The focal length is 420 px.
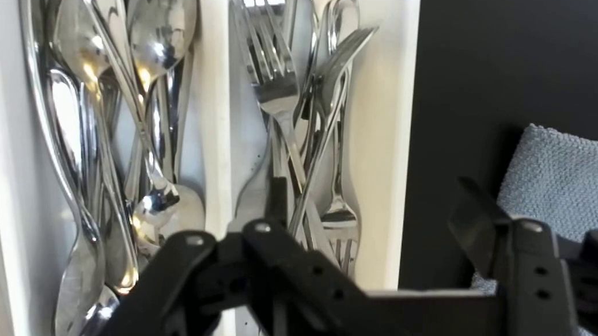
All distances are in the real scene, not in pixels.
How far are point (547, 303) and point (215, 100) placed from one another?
156mm

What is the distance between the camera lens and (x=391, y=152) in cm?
23.0

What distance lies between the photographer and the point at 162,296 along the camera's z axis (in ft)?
0.306

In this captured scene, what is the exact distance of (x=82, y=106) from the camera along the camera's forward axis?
20.6cm

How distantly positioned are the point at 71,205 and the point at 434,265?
24.0 centimetres

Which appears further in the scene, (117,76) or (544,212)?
(544,212)

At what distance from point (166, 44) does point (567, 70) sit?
273 millimetres

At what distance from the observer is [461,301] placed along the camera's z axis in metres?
0.095

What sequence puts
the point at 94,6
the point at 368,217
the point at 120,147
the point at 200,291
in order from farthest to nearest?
the point at 368,217 > the point at 120,147 > the point at 94,6 > the point at 200,291

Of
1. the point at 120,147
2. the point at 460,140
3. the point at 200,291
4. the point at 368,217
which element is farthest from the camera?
the point at 460,140

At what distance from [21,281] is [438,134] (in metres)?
0.247

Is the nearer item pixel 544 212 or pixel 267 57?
pixel 267 57

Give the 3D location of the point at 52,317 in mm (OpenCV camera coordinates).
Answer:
(-120, 73, 206)

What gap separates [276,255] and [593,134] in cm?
31.7

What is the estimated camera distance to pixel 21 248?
18.2 centimetres

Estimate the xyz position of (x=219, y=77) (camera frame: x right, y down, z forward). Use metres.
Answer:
(-0.037, -0.043, 0.197)

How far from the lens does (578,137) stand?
0.973 feet

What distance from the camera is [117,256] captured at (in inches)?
8.67

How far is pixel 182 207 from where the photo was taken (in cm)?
22.5

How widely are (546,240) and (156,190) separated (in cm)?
17.6

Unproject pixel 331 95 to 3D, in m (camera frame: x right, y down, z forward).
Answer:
(0.019, -0.042, 0.243)

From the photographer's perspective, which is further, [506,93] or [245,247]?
[506,93]

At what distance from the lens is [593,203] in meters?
0.312
